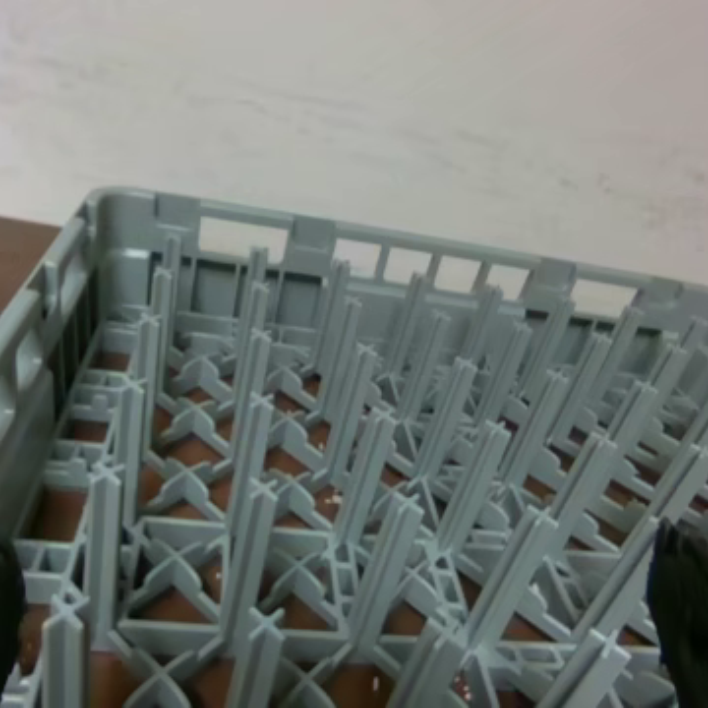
How far to the left or right of where the gripper is pointing is the grey rack at pixel [329, 471]? I need it in centimetres. Answer: Right by 0.3 cm
Estimate how much forward motion is left before the fingertips draw level with the grey rack at pixel [329, 471]. I need it in centimetres. Answer: 22.1 cm
